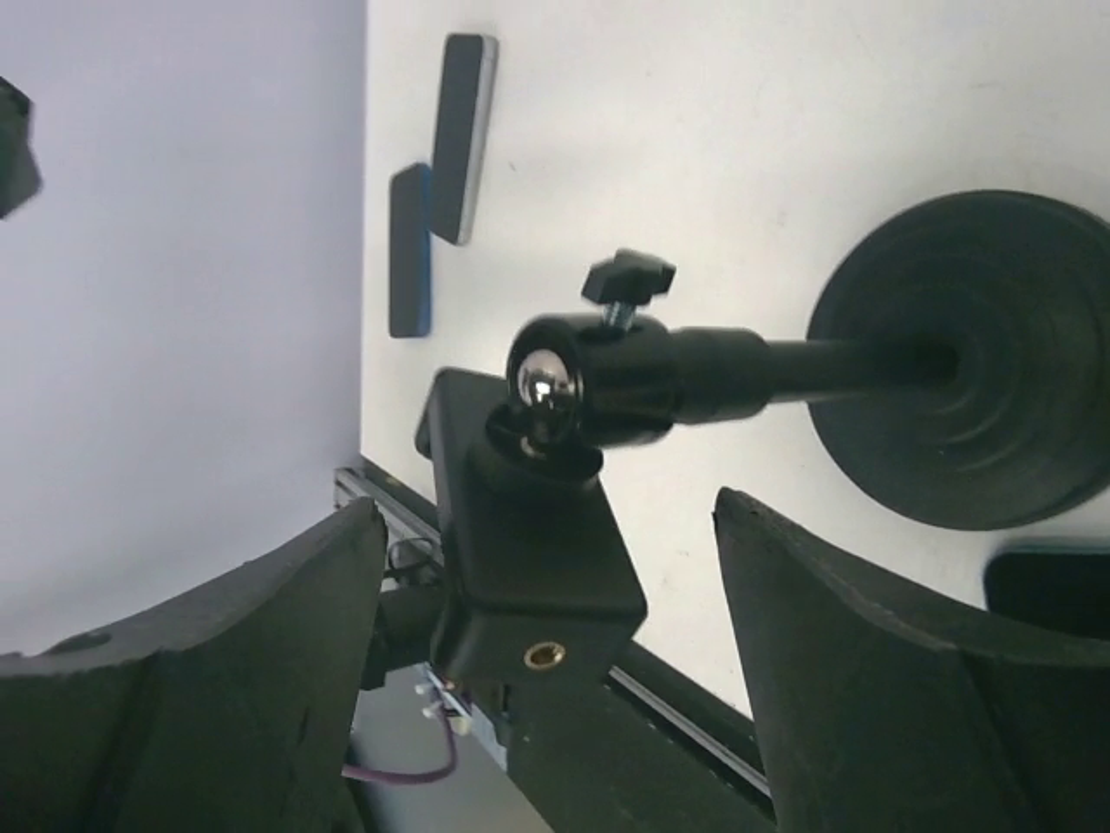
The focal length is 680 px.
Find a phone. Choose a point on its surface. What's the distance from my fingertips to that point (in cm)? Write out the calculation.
Where the fingertips would meet: at (550, 505), depth ≈ 14.9 cm
Phone: at (469, 52), depth ≈ 47.2 cm
Forward = object depth - fingertip depth = 47.2 - 14.9 = 32.3 cm
Right of the fingertips ≈ -6.0 cm
Down from the fingertips ≈ -28.0 cm
Straight-line distance = sqrt(forward^2 + right^2 + down^2) = sqrt(32.3^2 + (-6.0)^2 + (-28.0)^2) = 43.2 cm
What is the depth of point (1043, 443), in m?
0.202
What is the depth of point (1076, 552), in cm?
20.1
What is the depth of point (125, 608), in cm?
71.0
